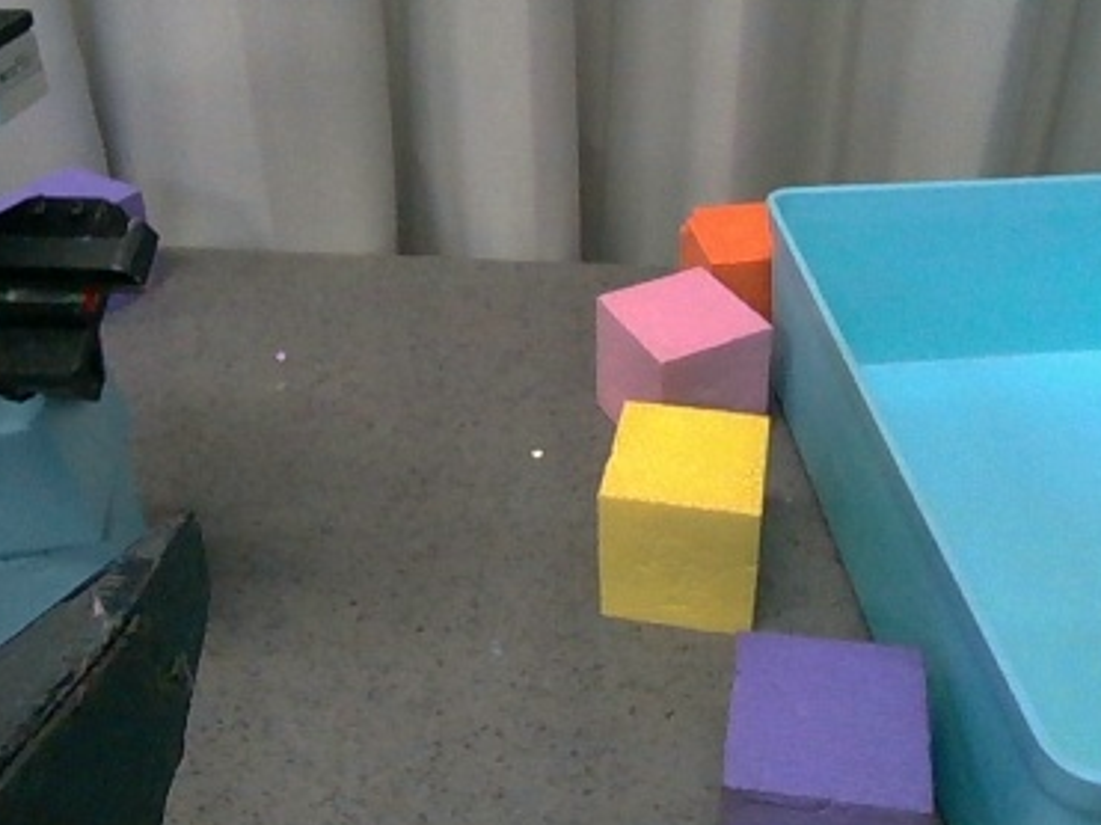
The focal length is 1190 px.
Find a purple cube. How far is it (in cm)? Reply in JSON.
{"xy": [829, 740], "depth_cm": 33.7}
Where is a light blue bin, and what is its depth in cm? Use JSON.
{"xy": [1034, 369], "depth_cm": 59.5}
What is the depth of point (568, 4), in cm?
64.1
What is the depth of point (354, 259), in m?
0.699
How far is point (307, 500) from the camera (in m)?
0.518
